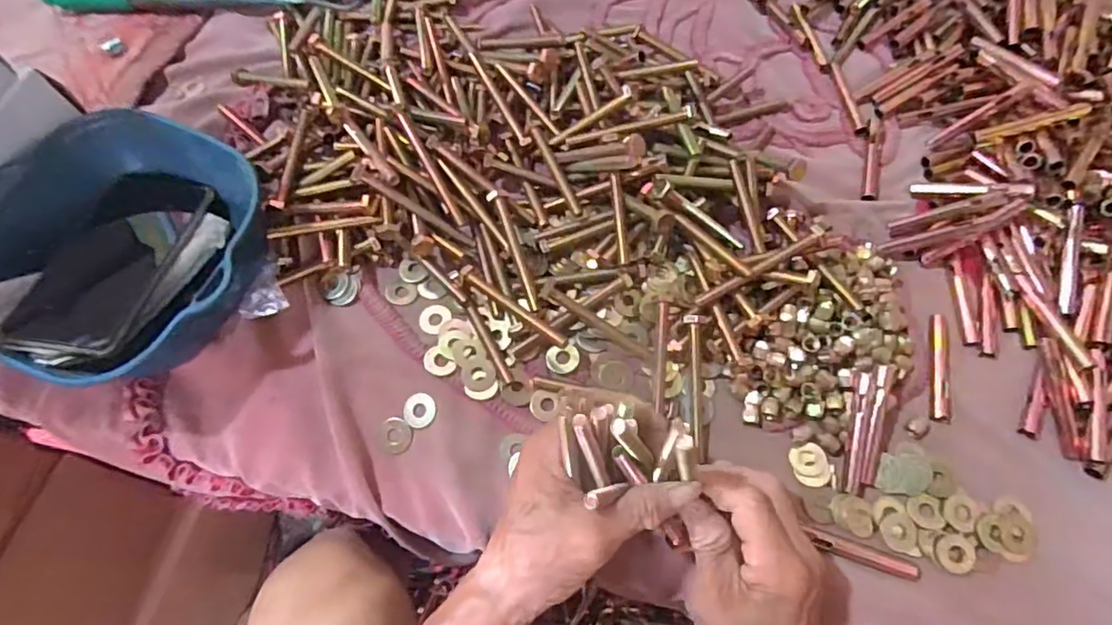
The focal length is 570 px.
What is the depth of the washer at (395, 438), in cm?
41.4
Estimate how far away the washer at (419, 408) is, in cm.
42.5
